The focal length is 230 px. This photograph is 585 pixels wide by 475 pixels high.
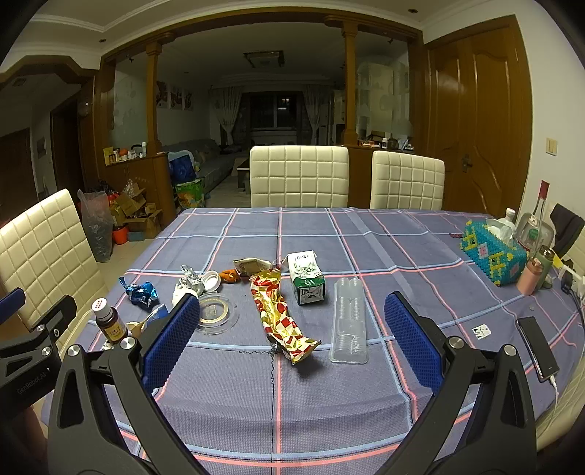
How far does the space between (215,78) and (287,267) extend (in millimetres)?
5748

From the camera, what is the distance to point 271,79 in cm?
462.2

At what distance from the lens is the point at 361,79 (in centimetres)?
201.7

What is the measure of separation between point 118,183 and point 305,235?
8.476 ft

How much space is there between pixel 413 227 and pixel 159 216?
8.190 feet

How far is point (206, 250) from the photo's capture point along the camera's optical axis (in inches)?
20.28

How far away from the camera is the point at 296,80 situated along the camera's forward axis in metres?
4.825

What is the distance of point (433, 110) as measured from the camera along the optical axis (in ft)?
5.315

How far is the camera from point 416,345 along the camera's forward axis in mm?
76

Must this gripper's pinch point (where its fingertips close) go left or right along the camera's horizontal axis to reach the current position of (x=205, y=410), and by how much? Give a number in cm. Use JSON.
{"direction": "left", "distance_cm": 10.2}

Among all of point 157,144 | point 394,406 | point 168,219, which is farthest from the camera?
point 168,219

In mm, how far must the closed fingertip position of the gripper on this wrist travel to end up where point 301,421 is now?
181

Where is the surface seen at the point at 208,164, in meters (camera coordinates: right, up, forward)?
(-1.636, 1.363, 4.052)

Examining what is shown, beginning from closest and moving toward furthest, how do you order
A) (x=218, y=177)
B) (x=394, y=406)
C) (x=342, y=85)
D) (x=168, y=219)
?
(x=394, y=406) → (x=168, y=219) → (x=218, y=177) → (x=342, y=85)

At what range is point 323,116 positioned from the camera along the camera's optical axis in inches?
204.17

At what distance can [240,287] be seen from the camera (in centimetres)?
40.1

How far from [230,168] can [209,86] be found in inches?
99.91

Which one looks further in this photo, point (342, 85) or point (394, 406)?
point (342, 85)

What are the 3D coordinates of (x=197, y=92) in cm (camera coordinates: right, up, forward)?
(-224.0, 337.9, 425.9)

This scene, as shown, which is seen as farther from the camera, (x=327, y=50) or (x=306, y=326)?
(x=327, y=50)

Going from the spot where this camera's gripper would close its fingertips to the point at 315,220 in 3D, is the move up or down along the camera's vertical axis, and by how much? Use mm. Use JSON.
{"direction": "up", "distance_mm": 78}

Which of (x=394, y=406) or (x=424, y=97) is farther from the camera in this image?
(x=424, y=97)

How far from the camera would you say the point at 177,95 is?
135.56 inches

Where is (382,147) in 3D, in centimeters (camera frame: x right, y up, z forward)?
(93.9, 89.7, 208.4)

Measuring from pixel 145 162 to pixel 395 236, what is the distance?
246.3 centimetres

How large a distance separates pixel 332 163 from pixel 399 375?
0.789 meters

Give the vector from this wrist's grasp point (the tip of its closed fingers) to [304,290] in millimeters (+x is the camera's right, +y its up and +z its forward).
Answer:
(19, -53, 222)
